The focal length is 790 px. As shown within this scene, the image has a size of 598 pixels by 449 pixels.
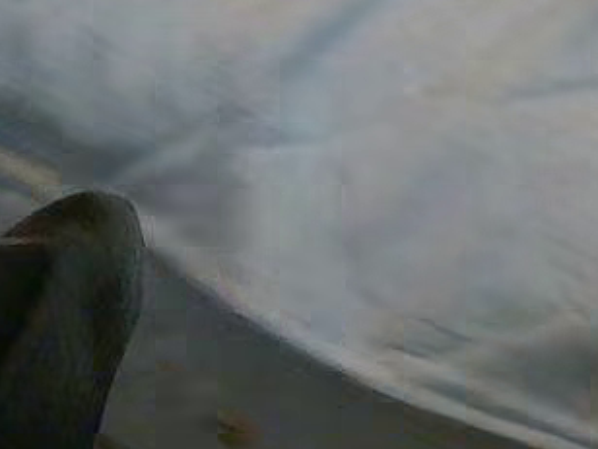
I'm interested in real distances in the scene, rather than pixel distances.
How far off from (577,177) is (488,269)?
55mm

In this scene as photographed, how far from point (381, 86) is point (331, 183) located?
0.192 ft

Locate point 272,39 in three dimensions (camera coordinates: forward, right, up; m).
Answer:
(0.399, -0.014, 0.094)

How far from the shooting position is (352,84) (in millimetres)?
374

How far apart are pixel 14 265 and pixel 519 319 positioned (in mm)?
256

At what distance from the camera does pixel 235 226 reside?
1.156ft

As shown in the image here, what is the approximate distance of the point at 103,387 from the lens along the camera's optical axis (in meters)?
0.092

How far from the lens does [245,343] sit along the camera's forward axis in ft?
1.235

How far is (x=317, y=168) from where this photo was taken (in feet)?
1.154

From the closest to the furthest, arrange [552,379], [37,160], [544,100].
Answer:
1. [552,379]
2. [544,100]
3. [37,160]

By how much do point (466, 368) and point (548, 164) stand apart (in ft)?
0.302

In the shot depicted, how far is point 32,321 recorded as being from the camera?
71 mm

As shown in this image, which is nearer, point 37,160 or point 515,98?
point 515,98

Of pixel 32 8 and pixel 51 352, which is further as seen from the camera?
pixel 32 8

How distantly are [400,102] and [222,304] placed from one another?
0.400 ft

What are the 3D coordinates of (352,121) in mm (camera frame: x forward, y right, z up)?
(361, 24, 47)

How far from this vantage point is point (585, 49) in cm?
37.3

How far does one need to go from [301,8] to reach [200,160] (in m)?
0.104

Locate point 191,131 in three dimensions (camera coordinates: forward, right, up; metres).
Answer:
(0.379, -0.051, 0.045)

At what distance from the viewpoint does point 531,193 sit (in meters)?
0.322

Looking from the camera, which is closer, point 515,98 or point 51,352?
point 51,352

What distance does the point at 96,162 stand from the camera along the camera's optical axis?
1.311ft

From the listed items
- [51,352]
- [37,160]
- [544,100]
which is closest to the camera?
[51,352]
